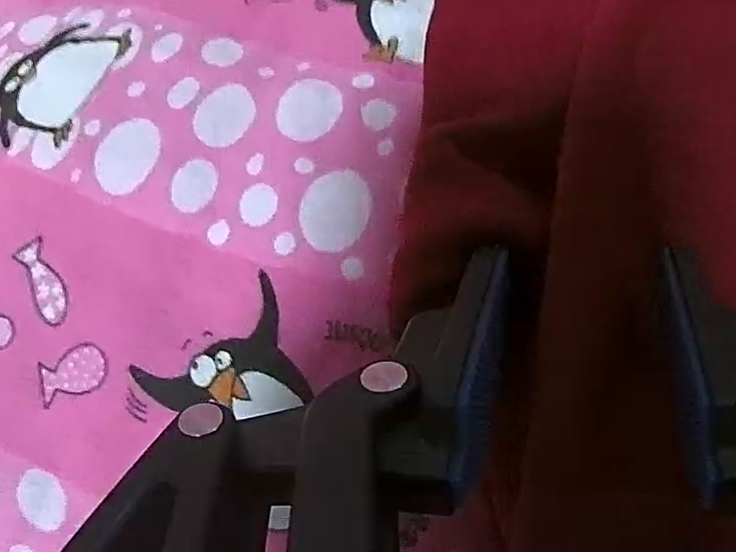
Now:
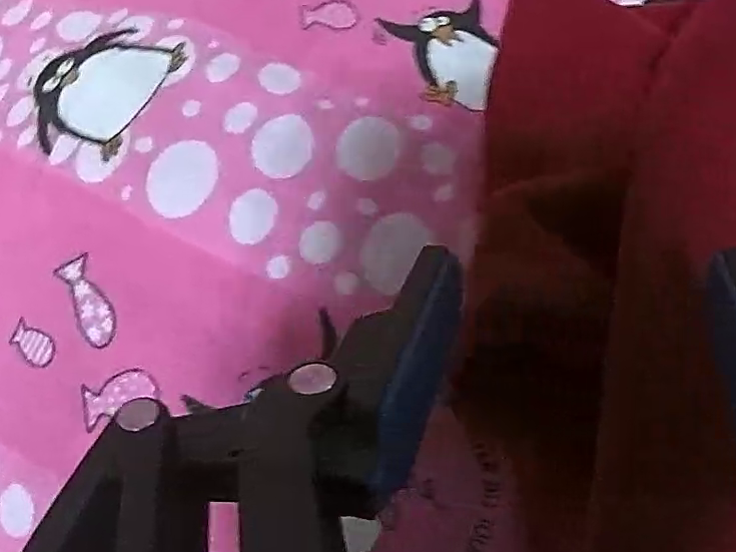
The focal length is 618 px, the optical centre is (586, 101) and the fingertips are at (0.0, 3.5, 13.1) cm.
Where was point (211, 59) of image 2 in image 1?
[156, 41]
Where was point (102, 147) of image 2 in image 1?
[54, 135]
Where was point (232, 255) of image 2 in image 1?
[175, 225]
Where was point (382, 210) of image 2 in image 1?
[320, 169]
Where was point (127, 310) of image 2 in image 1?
[79, 286]
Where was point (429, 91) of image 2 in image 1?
[371, 50]
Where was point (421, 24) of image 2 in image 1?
out of view
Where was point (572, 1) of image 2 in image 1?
out of view
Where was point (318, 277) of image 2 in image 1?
[258, 239]
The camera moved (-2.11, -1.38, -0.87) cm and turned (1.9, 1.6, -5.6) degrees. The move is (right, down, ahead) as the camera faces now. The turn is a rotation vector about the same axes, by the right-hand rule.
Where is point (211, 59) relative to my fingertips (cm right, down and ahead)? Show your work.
Same point in image 1: (156, 41)
Lens distortion: too large to triangulate
Depth by eye ≈ 16.2 cm
Right of the camera ≈ -11.4 cm
Down from the camera ≈ -1.3 cm
Offset = (right, down, depth) − fingertips = (-11.4, -1.3, 16.2) − (0.0, 3.5, 13.1) = (-11.4, -4.8, 3.1) cm
Between the fingers? no
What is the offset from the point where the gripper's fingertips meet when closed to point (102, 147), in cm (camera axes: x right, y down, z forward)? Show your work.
Same point in image 1: (54, 135)
Lens distortion: too large to triangulate
Depth by eye ≈ 12.9 cm
Right of the camera ≈ -13.1 cm
Down from the camera ≈ 1.3 cm
Offset = (right, down, depth) − fingertips = (-13.1, 1.3, 12.9) − (0.0, 3.5, 13.1) = (-13.1, -2.2, -0.2) cm
Between the fingers? no
